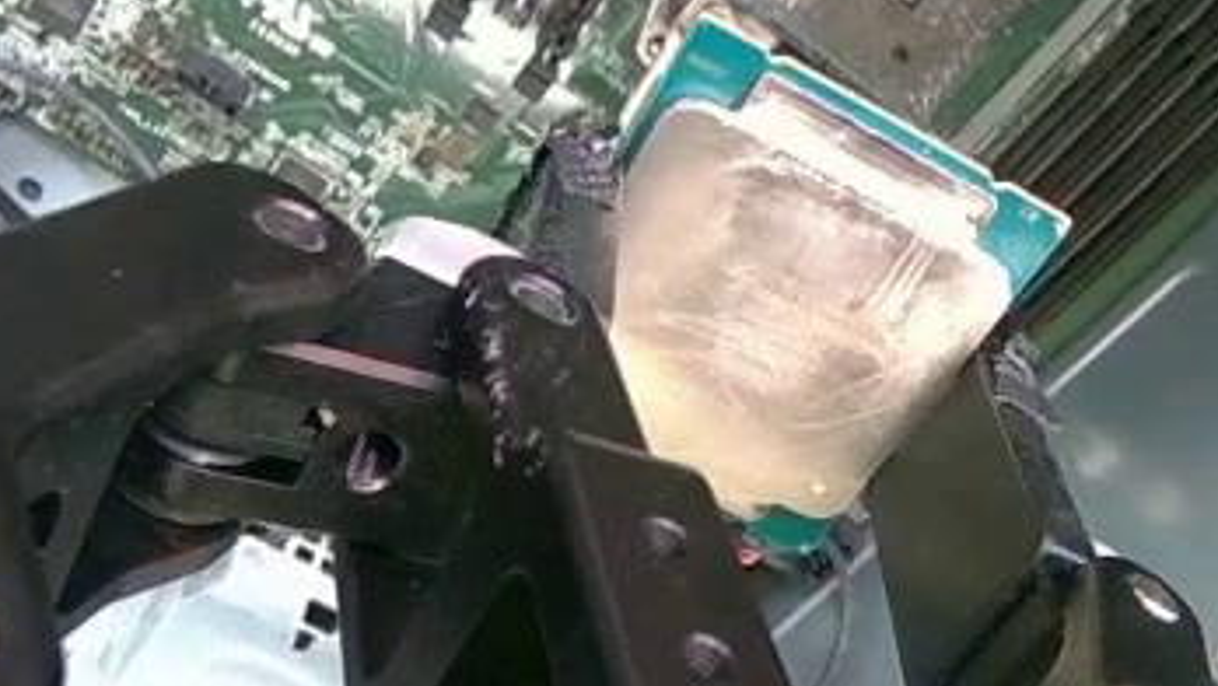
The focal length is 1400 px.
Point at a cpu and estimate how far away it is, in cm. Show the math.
Position in the image: (792, 320)
Endpoints: (620, 142), (933, 395)
Size in pixels = sqrt((933 - 620)^2 + (395 - 142)^2) = 402 px
Physical size ≈ 4.4 cm
Distance from the camera = focal length * physical size / size in pixels = 1400 * 4.4 / 402 = 15.3 cm
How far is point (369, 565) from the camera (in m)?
0.110
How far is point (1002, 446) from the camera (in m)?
0.139
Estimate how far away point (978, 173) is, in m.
0.142
